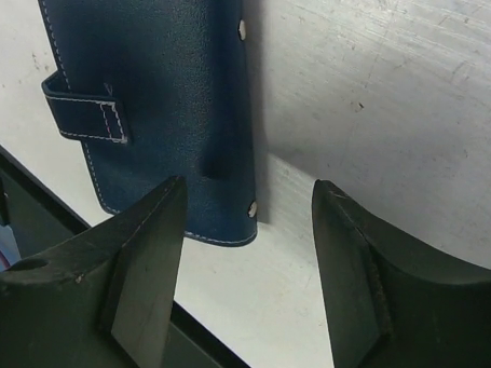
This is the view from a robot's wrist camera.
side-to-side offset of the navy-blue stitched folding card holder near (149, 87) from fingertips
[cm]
left 3.4

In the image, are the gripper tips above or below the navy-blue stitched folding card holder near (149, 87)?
below

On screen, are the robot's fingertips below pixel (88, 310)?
no

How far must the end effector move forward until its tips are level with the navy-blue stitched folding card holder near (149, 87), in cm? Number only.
2.5

